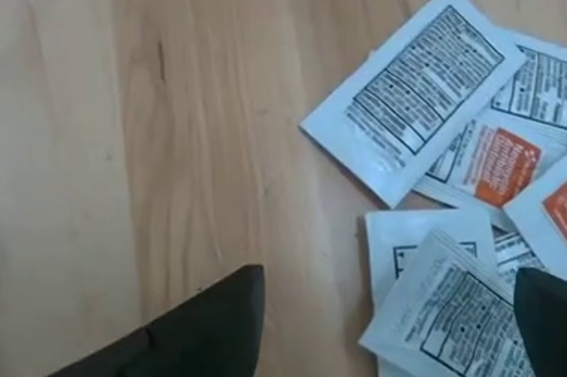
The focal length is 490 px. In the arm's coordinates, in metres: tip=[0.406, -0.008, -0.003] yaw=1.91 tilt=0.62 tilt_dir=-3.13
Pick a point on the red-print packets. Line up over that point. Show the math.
Red-print packets: at (522, 201)
Spot straight below the gripper: (379, 286)
Gap right in the image ≈ 0.041 m
Gap up in the image ≈ 0.023 m
Image right, in the arm's axes = (cos(yaw), sin(yaw)) = (cos(1.91), sin(1.91)) = (-0.333, 0.943)
Image up, in the arm's axes = (-sin(yaw), cos(yaw)) = (-0.943, -0.333)
Move = gap right × image right + gap up × image up = 0.041 × (-0.333, 0.943) + 0.023 × (-0.943, -0.333) = (-0.035, 0.031) m
Goal = tip + move = (0.406, -0.008) + (-0.035, 0.031) = (0.371, 0.023) m
Distance to move = √((-0.035)² + 0.031²) = 0.047 m
Already lined up (within 0.02 m)? 0.047 ≥ 0.02, so no
